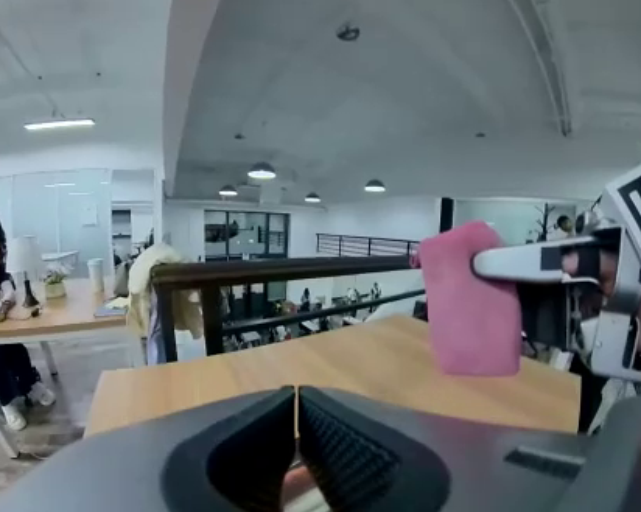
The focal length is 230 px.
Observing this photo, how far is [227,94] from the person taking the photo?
10.006 feet

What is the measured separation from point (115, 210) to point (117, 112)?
1891mm

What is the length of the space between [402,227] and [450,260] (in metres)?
6.598

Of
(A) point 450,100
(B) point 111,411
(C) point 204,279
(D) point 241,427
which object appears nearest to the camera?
(D) point 241,427

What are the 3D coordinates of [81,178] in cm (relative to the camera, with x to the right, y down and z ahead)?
(-435.7, -154.8, 296.4)

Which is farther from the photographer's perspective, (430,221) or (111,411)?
(430,221)

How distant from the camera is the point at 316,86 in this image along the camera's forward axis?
309.9cm

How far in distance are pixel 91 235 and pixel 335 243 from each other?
6.292 m

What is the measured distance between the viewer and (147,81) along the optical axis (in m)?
2.606

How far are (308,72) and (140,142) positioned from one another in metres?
3.447

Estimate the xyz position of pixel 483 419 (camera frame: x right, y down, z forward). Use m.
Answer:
(0.360, 0.341, 0.393)

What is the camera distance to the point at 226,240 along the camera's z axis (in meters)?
6.113

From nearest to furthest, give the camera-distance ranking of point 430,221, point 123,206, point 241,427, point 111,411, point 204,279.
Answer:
point 241,427, point 111,411, point 204,279, point 123,206, point 430,221

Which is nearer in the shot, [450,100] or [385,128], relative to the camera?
[450,100]

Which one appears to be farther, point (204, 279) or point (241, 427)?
point (204, 279)

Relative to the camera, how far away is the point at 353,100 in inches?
135.70

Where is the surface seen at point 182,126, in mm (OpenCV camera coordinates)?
(-1336, -1323, 1949)

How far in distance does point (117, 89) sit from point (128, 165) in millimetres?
1487

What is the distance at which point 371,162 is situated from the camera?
5640 mm

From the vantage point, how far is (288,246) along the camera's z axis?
7088 mm

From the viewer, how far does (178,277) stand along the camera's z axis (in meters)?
0.606

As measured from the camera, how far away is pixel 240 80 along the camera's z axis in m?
2.796

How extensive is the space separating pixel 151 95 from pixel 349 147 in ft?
13.299
